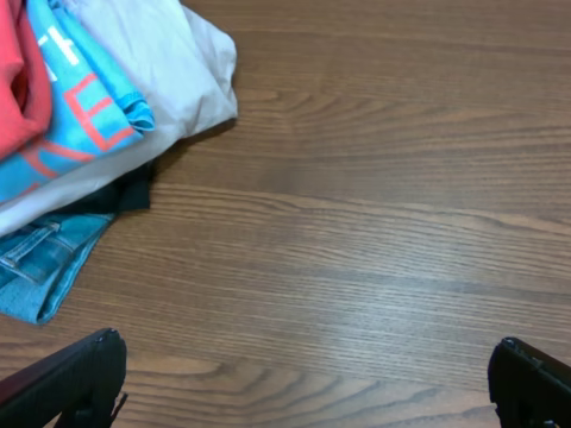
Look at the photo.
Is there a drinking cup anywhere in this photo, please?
No, there is no drinking cup in view.
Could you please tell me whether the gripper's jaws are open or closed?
They are wide open.
How long would a straight line from the surface at x=221, y=132 to the bright blue T-shirt at x=73, y=114 be, in inches? Leave out the unit.
5.9
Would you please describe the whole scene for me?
A pile of clothes or fabric items, in red, bright blue, white, black and denim, sits at the upper left on a brown wood-grain surface. The rest of the surface is bare. Two dark gripper fingers reach in from the lower left and lower right corners.
